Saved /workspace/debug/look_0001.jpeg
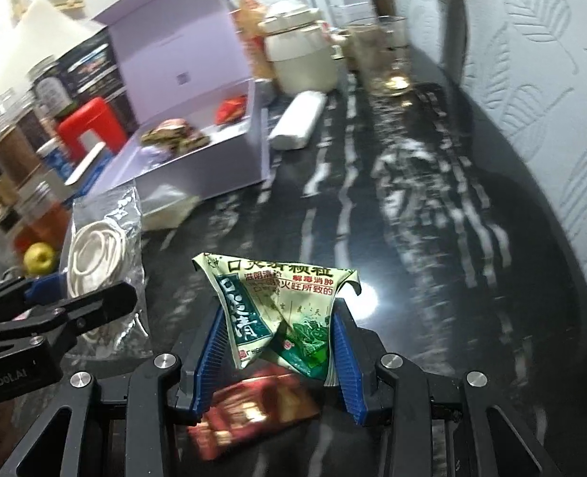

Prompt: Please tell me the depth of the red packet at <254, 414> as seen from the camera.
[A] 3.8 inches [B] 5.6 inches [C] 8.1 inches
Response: [B] 5.6 inches

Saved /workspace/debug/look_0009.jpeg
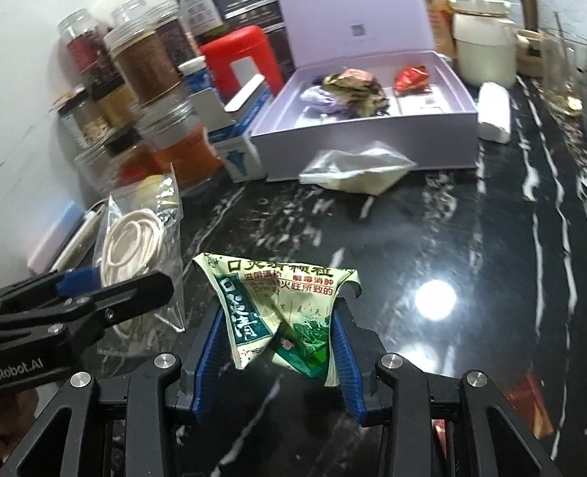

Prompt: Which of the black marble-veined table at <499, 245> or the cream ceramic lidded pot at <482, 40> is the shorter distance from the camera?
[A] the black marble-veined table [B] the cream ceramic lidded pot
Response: [A] the black marble-veined table

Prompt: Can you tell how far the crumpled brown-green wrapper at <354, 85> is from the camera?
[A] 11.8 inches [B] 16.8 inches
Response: [A] 11.8 inches

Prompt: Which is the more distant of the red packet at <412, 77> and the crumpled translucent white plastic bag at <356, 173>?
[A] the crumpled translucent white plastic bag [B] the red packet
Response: [B] the red packet

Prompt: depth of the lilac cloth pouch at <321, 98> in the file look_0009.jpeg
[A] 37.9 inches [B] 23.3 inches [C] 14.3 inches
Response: [C] 14.3 inches

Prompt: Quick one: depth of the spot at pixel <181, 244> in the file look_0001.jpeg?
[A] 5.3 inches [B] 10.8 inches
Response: [B] 10.8 inches

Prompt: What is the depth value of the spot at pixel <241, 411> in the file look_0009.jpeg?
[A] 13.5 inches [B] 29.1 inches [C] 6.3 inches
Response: [C] 6.3 inches

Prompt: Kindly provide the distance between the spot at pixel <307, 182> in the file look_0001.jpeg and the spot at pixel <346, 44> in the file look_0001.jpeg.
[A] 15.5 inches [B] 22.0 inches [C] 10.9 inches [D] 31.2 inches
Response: [C] 10.9 inches

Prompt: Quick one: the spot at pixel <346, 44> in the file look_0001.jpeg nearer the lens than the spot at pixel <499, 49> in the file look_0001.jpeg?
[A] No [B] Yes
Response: [A] No

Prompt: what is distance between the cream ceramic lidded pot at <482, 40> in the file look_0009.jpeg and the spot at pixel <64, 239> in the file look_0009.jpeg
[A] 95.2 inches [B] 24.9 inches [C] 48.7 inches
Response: [B] 24.9 inches

